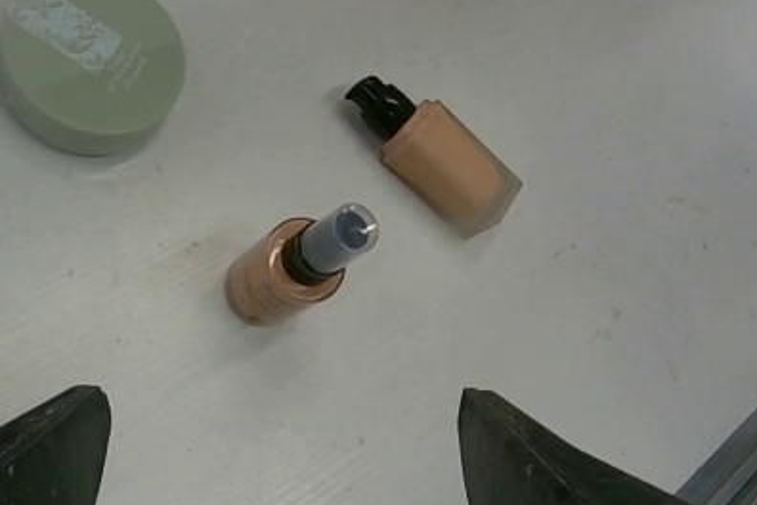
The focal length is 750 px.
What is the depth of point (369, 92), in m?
0.376
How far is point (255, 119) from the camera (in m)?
0.371
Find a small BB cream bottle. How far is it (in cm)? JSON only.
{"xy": [293, 266], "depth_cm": 29.8}
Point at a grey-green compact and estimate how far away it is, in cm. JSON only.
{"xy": [88, 46], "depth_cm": 31.2}
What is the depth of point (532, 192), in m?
0.437
